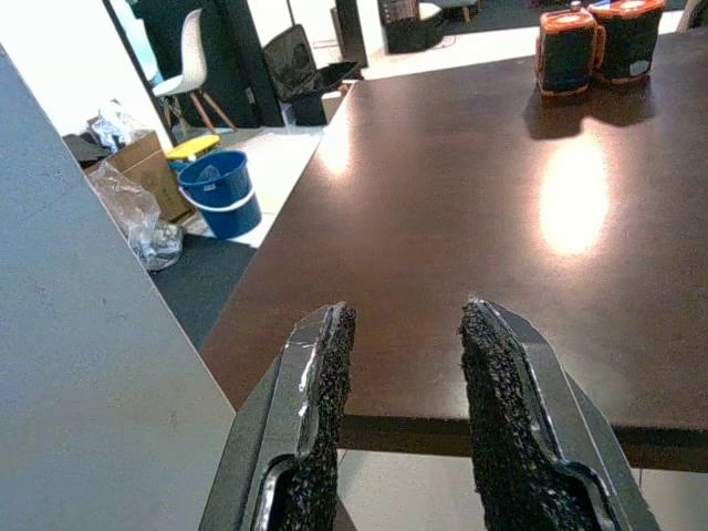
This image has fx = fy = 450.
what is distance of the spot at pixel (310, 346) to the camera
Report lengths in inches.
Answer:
about 3.5 inches
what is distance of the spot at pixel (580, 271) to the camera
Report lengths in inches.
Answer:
about 12.2 inches
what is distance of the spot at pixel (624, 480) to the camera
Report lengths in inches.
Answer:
about 2.5 inches
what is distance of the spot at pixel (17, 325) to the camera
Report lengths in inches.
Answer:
about 6.4 inches
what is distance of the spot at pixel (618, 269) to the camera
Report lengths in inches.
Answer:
about 11.9 inches
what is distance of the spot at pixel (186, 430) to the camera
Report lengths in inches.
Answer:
about 9.1 inches
